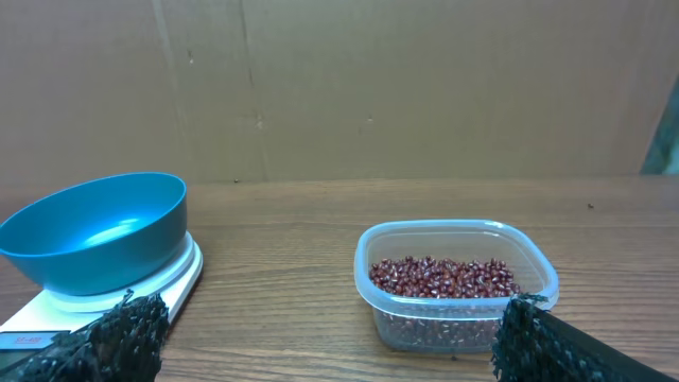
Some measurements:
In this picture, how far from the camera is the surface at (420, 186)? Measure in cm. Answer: about 59.5 centimeters
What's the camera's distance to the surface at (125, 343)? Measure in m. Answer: about 0.076 meters
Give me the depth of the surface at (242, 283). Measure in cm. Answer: about 39.1 centimeters
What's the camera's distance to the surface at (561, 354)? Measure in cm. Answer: about 7.1 centimeters
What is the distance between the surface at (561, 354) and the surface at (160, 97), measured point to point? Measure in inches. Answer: about 26.1 inches
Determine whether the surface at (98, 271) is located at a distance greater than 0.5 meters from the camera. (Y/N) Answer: N
